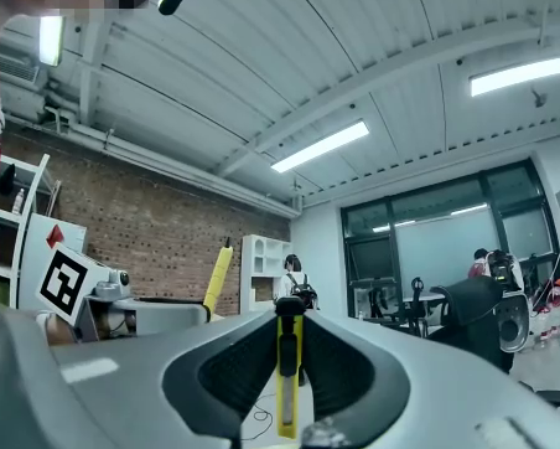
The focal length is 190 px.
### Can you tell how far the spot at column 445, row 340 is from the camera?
~16.7 in.

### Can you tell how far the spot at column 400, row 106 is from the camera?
~60.0 in.

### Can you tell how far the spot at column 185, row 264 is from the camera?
~92.1 in.

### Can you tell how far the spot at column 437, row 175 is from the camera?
~88.6 in.

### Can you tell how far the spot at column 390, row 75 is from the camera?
~42.0 in.

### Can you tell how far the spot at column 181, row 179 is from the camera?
~91.3 in.

